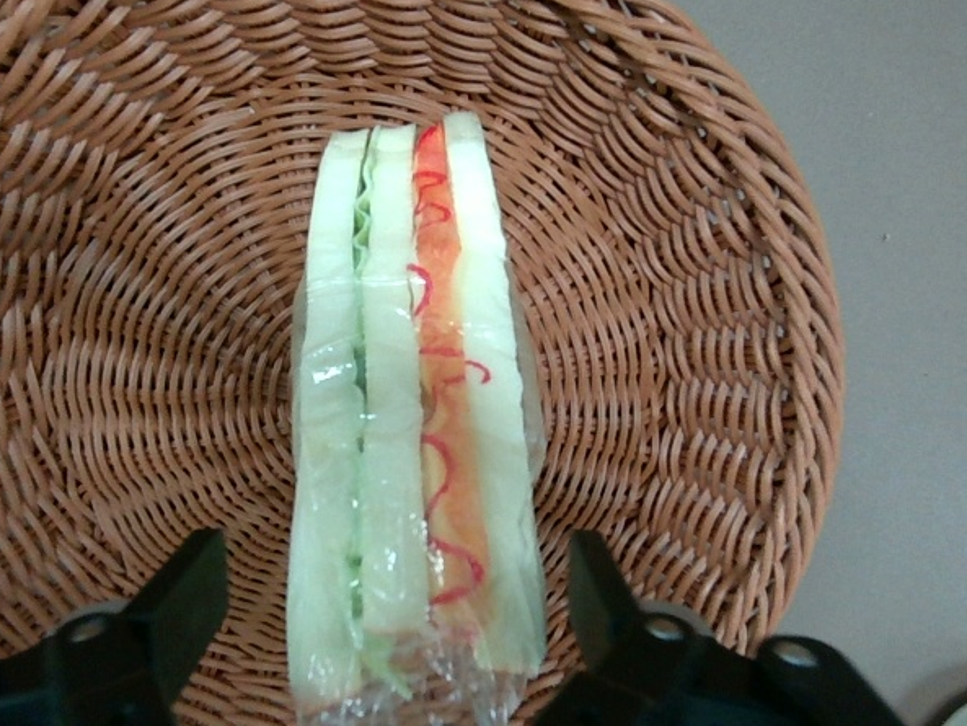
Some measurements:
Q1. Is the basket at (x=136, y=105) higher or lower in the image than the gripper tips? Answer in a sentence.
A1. The basket at (x=136, y=105) is higher in the image.

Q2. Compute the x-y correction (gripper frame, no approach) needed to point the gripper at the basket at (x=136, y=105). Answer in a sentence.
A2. The sideways and vertical offset from the gripper's axis to the basket at (x=136, y=105) is 85 mm left and 119 mm up.

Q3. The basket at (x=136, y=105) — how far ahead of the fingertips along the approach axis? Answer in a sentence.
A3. Moving straight along its axis, the tool tip reaches the level of the basket after 53 mm.

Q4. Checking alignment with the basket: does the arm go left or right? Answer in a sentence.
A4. To line up with the basket, the gripper must shift left.

